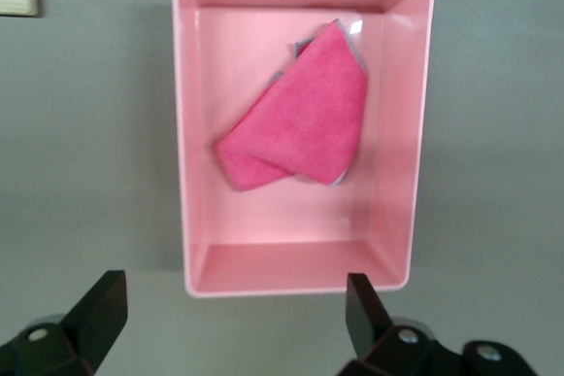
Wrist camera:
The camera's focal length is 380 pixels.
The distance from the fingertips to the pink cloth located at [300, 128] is 0.293 metres.
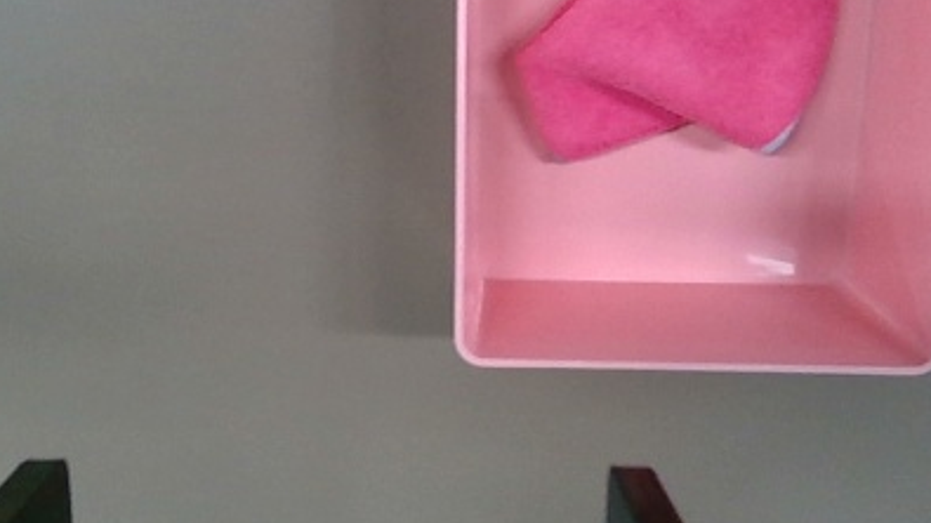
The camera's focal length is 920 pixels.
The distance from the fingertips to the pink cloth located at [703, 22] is 0.388 metres.
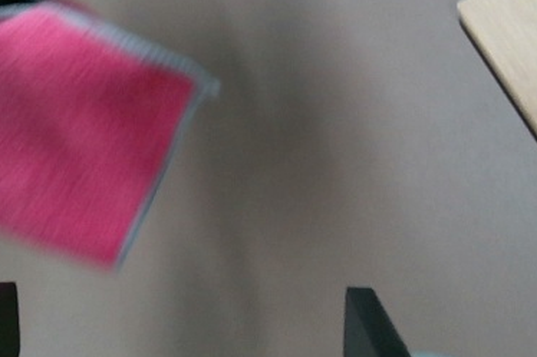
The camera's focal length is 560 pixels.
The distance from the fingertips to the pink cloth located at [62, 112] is 0.096 metres.
